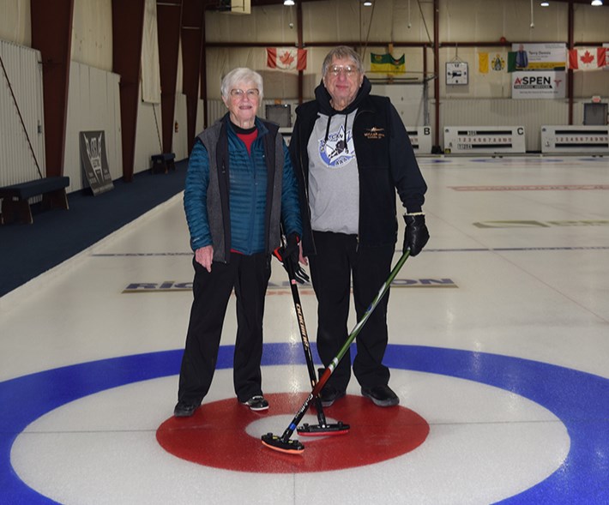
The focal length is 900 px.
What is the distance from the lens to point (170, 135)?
24.4 meters

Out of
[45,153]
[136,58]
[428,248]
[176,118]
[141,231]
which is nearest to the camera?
[428,248]

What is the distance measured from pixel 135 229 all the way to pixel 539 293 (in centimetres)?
605

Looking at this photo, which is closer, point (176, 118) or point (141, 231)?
point (141, 231)

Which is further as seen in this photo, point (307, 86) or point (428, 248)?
point (307, 86)

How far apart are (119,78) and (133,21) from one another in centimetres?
121

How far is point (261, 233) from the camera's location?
12.4ft

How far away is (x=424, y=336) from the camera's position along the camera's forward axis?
17.4 feet

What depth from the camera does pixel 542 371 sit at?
4.45 metres

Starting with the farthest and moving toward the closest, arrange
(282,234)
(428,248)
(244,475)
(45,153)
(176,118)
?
(176,118), (45,153), (428,248), (282,234), (244,475)

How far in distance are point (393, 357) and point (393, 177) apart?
48.2 inches

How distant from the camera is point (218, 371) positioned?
14.9 feet

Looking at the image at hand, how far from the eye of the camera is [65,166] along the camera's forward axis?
14.5m

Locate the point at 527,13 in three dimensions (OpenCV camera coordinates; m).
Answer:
(8.06, -8.63, 32.34)

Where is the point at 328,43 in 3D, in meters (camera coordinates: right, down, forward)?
(0.87, -7.48, 32.06)

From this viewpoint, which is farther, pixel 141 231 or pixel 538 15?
pixel 538 15

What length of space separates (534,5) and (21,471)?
32.1 meters

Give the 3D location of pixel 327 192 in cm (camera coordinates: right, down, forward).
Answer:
(10, -26, 391)

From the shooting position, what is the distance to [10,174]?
11828 mm

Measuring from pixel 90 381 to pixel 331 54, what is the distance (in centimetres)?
195

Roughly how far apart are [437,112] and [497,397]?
96.5 feet

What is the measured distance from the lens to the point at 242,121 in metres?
3.68

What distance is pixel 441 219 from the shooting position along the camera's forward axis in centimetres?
1178
